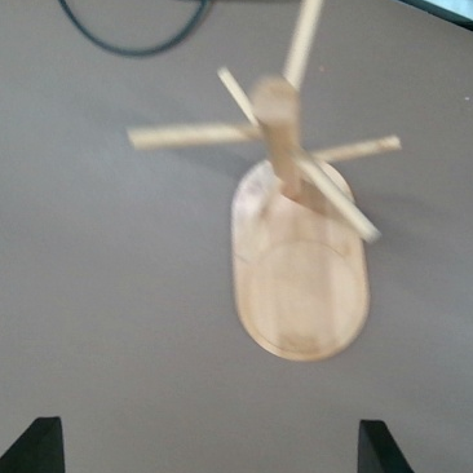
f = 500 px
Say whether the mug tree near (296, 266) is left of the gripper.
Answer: no
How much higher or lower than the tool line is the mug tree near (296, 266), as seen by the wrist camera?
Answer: Moving 0.8 inches up aligns it.
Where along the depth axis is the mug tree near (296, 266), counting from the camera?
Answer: Close to 21.0 inches.
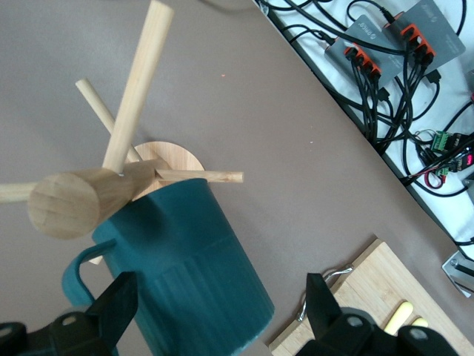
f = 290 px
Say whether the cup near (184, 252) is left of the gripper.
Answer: yes
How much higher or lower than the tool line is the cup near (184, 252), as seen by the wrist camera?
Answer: Moving 1.0 inches up aligns it.
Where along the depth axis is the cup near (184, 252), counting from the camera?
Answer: Close to 6.0 inches.
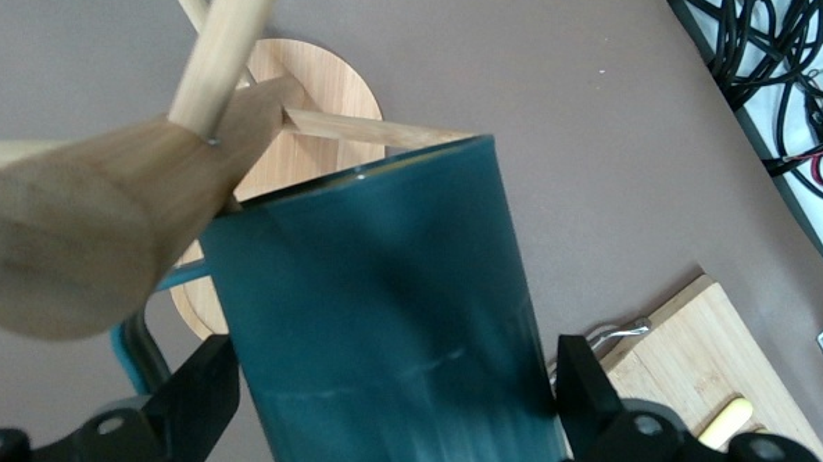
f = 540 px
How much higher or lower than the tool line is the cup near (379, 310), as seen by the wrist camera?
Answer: Moving 1.4 inches up aligns it.
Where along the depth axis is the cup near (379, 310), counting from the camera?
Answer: Close to 4.4 inches.
